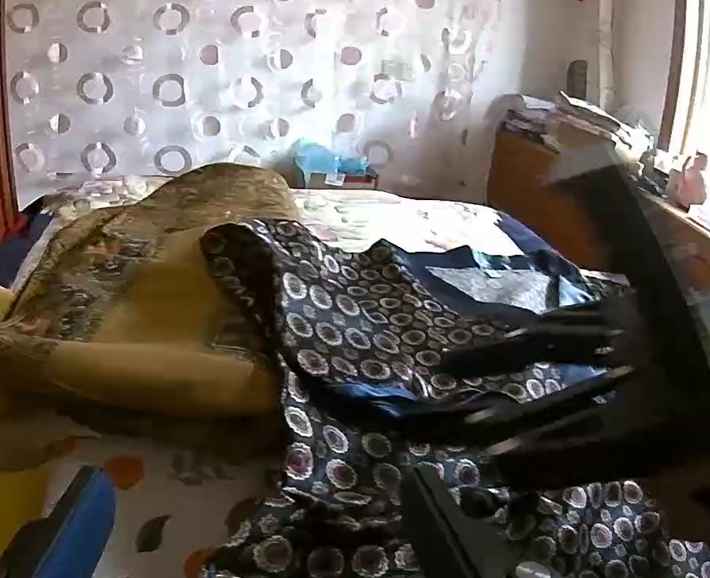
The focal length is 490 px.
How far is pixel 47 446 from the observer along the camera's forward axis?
0.190 meters

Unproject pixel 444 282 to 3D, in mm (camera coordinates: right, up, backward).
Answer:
(75, 7, -407)

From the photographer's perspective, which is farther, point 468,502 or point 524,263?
point 524,263

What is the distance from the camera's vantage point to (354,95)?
201.6 centimetres

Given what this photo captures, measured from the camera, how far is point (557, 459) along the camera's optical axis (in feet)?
0.525

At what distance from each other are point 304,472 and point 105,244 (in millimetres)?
218

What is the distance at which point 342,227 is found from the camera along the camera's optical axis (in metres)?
1.193

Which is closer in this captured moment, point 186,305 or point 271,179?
point 186,305

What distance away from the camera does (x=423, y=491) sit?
9.8cm

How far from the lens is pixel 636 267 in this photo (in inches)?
5.54

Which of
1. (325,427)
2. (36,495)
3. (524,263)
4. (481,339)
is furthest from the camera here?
(524,263)

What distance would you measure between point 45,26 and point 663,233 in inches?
84.47

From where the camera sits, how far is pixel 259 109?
75.89 inches

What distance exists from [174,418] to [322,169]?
71.82 inches

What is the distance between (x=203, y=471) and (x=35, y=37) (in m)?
2.081

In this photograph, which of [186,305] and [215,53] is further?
[215,53]

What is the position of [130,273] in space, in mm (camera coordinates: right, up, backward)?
(-129, 11, -265)

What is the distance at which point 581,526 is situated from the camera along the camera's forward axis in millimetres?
195

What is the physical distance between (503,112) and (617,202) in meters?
2.359

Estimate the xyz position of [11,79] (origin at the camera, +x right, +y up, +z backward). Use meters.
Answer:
(-1.334, 0.930, -1.535)

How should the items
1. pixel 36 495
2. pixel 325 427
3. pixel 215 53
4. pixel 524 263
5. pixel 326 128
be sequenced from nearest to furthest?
pixel 325 427 < pixel 36 495 < pixel 524 263 < pixel 215 53 < pixel 326 128

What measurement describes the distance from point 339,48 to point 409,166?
613 mm

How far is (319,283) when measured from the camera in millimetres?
293
